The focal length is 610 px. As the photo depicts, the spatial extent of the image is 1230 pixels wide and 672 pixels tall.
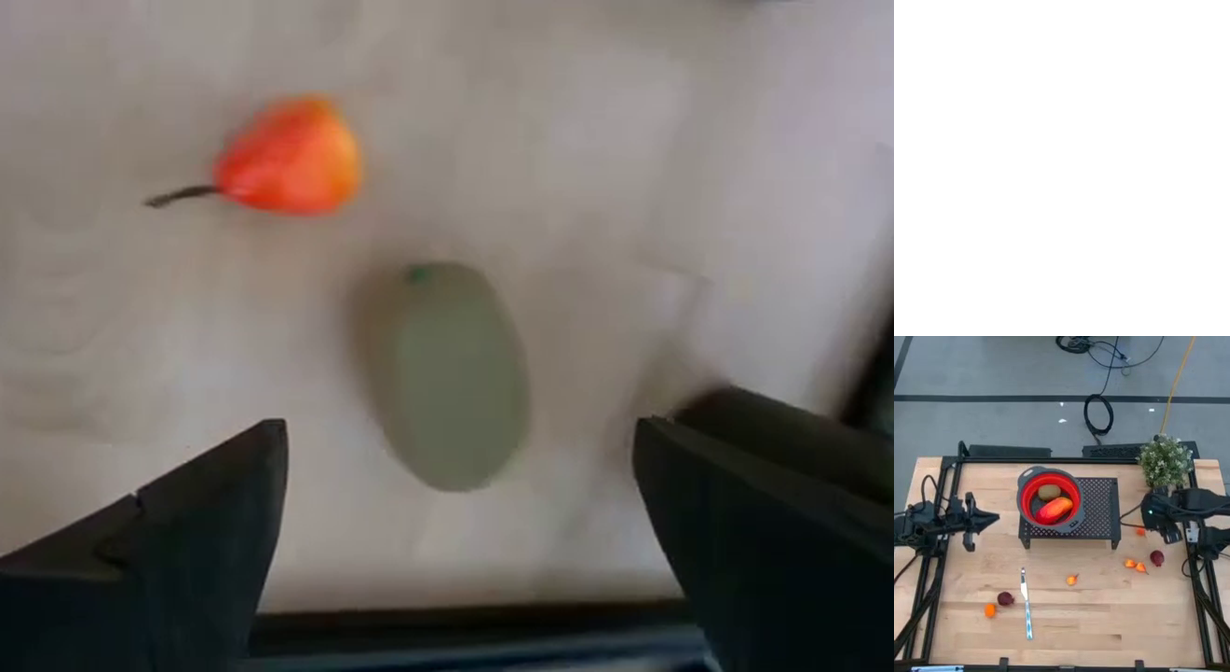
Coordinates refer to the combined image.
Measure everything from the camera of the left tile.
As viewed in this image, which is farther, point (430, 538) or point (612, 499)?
point (612, 499)

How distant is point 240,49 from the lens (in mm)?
153

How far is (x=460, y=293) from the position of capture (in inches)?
6.87

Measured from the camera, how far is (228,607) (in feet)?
0.254

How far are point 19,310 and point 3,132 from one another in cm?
4.6

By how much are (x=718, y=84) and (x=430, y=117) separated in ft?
0.359

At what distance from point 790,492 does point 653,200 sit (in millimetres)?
165

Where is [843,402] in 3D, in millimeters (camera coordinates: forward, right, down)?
(309, 195, 33)

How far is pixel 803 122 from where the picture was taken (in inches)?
9.44

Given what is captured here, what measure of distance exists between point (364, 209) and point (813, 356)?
228 millimetres

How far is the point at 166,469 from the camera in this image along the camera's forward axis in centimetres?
18.3

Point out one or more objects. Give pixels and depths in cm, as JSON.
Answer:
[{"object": "greenish oval fruit", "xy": [449, 376], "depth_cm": 16.8}]

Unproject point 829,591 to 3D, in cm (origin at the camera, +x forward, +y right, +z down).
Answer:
(6.7, 4.1, 2.7)

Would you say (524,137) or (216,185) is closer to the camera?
(216,185)

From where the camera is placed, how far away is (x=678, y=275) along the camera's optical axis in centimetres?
24.1

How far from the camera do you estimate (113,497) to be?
7.03 inches

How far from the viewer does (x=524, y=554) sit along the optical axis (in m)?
0.261

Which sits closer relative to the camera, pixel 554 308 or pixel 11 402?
pixel 11 402
